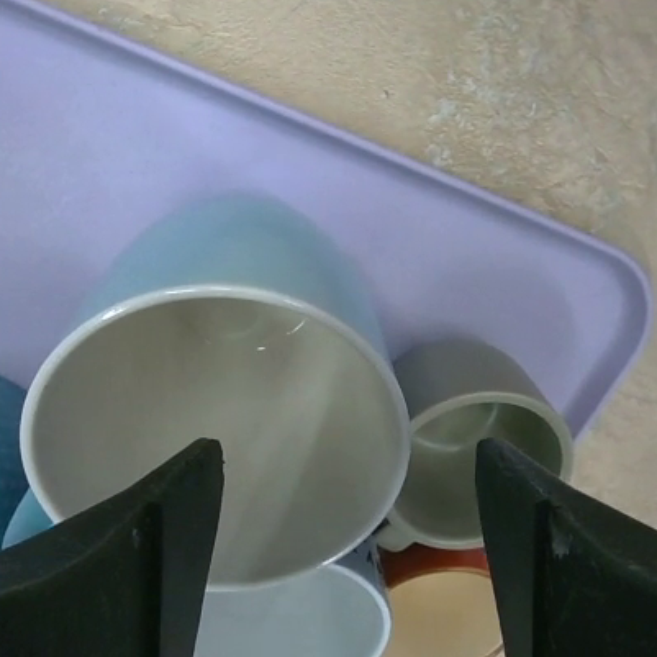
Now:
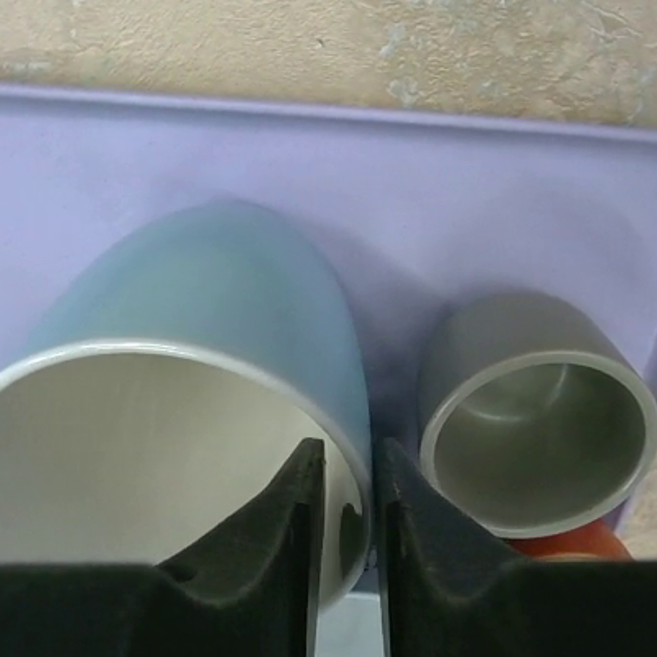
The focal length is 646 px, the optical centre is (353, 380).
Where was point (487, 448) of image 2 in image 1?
[416, 467]
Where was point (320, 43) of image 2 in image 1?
[385, 94]
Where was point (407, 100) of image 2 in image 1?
[437, 163]
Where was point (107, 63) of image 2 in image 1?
[198, 44]
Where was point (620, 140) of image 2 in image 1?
[585, 245]
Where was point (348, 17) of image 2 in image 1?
[414, 82]
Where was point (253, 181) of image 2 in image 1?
[290, 186]
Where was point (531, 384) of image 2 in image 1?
[463, 421]
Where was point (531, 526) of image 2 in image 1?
[448, 539]
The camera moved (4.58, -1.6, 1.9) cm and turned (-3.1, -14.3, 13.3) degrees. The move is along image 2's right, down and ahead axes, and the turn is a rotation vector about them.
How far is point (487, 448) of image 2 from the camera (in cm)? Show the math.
Match in image 1: (416, 467)
Lens distortion: small
With the camera's turn undone = (416, 467) rotated by (3.1, 14.3, -13.3) degrees = (600, 399)
Disparity in x = 600 - 487 = 113 px
Pixels from centre = 600 - 353 = 247 px
Depth = (focal length × move right - pixels from centre × move ahead) / disparity = (646 × 4.58 - 247 × 1.9) / 113 = (2958.68 - 469.3) / 113 = 2489.38 / 113 = 22.0 cm
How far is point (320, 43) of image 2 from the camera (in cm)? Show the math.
Match in image 1: (385, 94)
Lens distortion: small
With the camera's turn undone = (385, 94) rotated by (3.1, 14.3, -13.3) degrees = (477, 22)
Disparity in x = 477 - 320 = 157 px
Pixels from centre = 477 - 353 = 124 px
Depth = (focal length × move right - pixels from centre × move ahead) / disparity = (646 × 4.58 - 124 × 1.9) / 157 = (2958.68 - 235.6) / 157 = 2723.08 / 157 = 17.3 cm
